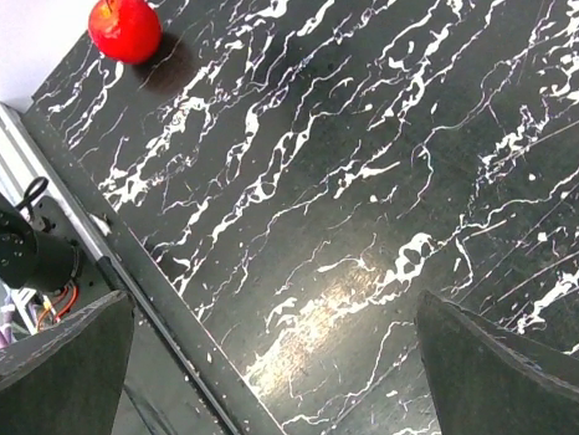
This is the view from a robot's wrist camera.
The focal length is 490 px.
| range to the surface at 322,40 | 50.1 centimetres |
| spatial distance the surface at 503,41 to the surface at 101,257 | 44.9 centimetres |
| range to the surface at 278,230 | 45.8 centimetres |
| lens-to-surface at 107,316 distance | 12.3 centimetres |
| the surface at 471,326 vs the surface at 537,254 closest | The surface at 471,326 |
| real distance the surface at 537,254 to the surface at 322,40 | 29.1 centimetres |
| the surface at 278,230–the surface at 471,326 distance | 35.2 centimetres |
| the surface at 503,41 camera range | 42.6 centimetres |
